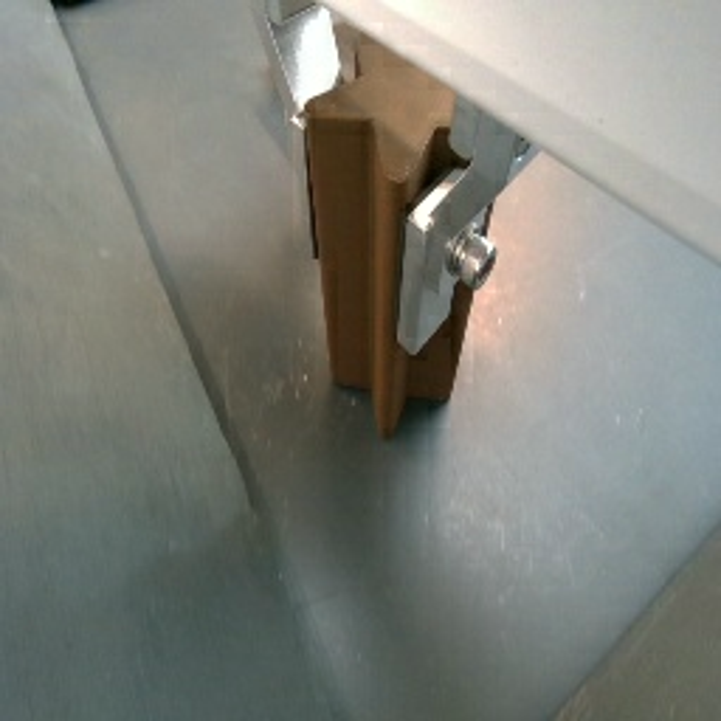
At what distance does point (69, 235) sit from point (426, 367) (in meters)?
0.163

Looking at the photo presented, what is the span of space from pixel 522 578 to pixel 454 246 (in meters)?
0.099

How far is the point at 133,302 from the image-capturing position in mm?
192

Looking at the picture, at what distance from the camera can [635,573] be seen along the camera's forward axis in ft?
0.517

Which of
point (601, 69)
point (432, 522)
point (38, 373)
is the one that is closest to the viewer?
point (601, 69)

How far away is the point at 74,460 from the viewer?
0.132 metres

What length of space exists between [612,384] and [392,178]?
0.138m

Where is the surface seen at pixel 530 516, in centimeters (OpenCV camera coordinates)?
(6.9, 4.5, 16.8)

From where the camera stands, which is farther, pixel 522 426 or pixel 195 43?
pixel 195 43

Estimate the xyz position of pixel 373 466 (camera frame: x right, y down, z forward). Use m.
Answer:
(0.009, 0.033, 0.181)

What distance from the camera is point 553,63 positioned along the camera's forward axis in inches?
2.65

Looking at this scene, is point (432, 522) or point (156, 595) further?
point (432, 522)

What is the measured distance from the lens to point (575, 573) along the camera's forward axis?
0.159m

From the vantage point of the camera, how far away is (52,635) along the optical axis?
0.342ft

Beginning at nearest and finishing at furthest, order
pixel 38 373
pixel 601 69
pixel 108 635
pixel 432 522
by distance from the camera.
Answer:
pixel 601 69 → pixel 108 635 → pixel 38 373 → pixel 432 522

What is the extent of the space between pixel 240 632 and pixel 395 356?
0.271 ft

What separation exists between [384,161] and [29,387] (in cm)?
12.1

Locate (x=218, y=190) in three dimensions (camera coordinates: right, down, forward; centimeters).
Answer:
(-8.0, -7.6, 26.1)

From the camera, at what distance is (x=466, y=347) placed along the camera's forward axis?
0.200m

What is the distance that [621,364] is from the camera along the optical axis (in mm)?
196

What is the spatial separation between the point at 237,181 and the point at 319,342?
0.350 feet

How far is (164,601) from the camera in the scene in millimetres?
124

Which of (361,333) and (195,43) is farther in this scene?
(195,43)
